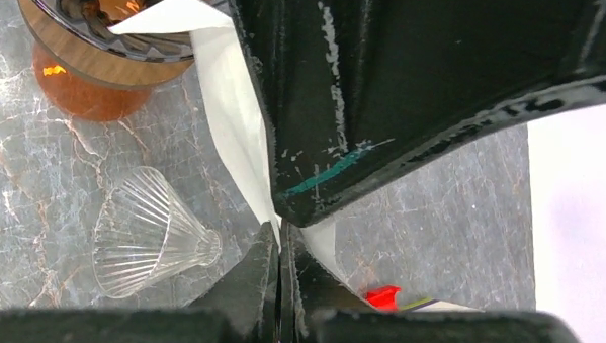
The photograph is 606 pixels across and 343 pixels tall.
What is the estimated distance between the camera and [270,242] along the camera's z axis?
11.9 centimetres

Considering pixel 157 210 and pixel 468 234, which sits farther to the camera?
pixel 468 234

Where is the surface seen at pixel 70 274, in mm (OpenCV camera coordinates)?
(-178, 79, 324)

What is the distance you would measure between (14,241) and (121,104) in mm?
129

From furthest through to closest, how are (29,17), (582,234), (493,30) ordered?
1. (582,234)
2. (29,17)
3. (493,30)

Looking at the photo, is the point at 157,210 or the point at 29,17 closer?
the point at 29,17

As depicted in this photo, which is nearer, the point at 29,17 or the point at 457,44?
the point at 457,44

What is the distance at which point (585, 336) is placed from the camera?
0.591 m

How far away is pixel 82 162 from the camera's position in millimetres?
335

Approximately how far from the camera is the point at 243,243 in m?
0.400

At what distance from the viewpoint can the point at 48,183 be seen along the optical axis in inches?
12.68

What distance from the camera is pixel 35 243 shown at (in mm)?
315

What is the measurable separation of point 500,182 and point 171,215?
0.443m

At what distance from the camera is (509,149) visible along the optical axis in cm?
61.4

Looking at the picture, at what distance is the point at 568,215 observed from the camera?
61.7cm

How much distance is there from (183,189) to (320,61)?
1.014 ft

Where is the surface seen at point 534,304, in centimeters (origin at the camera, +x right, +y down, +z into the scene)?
(32.5, 18.6, 62.0)

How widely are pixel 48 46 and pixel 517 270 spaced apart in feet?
1.992

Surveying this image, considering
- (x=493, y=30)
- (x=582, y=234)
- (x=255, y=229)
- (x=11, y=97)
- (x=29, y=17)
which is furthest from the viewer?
(x=582, y=234)

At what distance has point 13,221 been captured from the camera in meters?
0.308

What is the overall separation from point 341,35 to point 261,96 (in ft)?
0.087

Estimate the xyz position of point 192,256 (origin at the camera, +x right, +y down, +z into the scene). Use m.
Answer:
(-0.096, 0.074, 0.373)

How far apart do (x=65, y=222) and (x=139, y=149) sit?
0.263 ft
